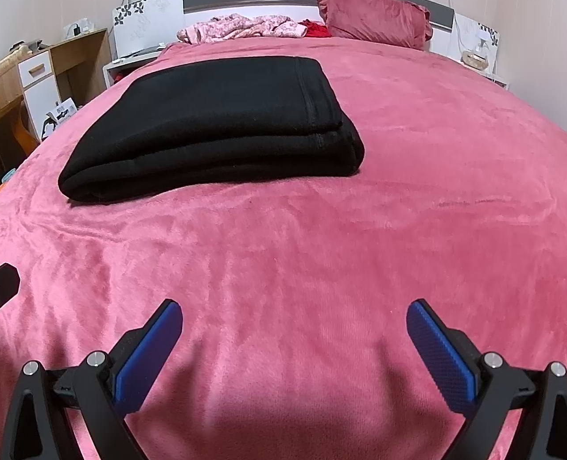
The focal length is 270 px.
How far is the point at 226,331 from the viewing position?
0.469 ft

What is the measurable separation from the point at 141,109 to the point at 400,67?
748mm

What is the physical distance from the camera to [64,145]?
1.082 feet

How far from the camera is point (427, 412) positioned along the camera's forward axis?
0.342ft

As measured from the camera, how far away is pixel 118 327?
0.140 m

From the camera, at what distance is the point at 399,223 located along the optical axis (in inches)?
7.68

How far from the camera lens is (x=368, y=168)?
0.244 m

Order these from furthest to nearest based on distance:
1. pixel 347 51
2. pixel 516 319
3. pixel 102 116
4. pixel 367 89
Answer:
pixel 347 51 → pixel 367 89 → pixel 102 116 → pixel 516 319

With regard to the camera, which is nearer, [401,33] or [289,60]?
[289,60]

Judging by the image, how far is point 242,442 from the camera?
0.327 ft

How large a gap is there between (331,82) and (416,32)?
55.58 inches

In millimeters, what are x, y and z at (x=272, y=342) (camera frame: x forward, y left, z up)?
(139, 6, -61)

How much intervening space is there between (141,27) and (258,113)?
1.837 m

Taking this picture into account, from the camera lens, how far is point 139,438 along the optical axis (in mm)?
95

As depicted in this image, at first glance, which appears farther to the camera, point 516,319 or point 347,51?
point 347,51

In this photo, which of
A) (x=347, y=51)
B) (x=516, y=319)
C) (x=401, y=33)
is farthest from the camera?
(x=401, y=33)

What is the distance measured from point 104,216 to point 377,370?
0.239m

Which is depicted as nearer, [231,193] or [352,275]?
[352,275]

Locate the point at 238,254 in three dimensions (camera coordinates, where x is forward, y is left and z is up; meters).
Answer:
(0.179, 0.030, -0.017)

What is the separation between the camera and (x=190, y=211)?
0.203 m

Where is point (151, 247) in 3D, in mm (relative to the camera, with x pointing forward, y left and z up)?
(183, 96, -13)

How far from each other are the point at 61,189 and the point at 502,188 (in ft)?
1.522

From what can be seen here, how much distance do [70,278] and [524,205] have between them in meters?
0.439
